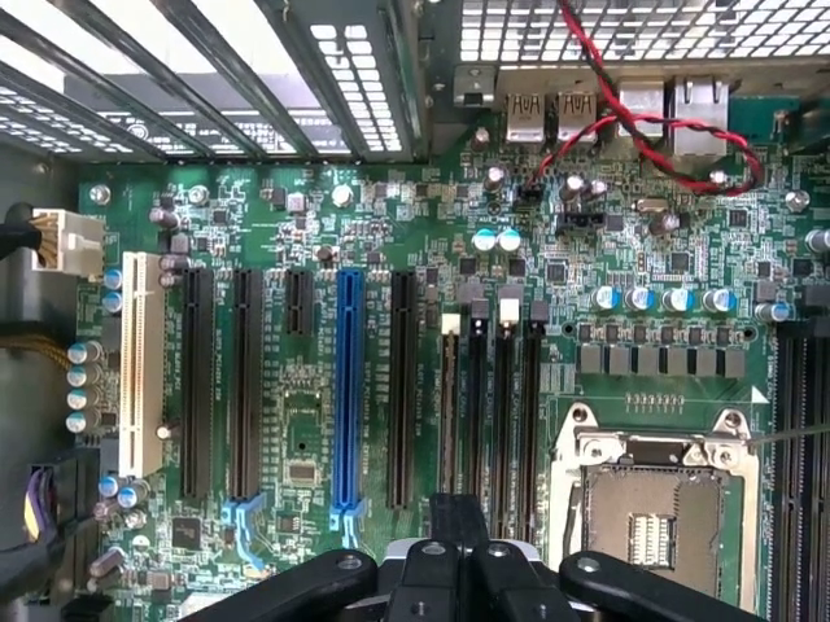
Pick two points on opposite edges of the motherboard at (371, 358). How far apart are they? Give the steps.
True size: about 27.0 cm
Edge pixels: (76, 361), (777, 356)
Size in pixels = sqrt((777 - 76)^2 + (361 - 356)^2) = 701 px
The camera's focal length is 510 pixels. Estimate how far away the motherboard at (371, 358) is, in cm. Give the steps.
Distance from the camera = focal length * true size / size in pixels = 510 * 27.0 / 701 = 19.6 cm
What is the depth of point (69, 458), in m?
0.193
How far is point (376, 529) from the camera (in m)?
0.201
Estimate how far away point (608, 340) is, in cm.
19.3
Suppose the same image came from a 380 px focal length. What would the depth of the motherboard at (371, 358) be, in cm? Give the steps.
Distance from the camera = focal length * true size / size in pixels = 380 * 27.0 / 701 = 14.6 cm
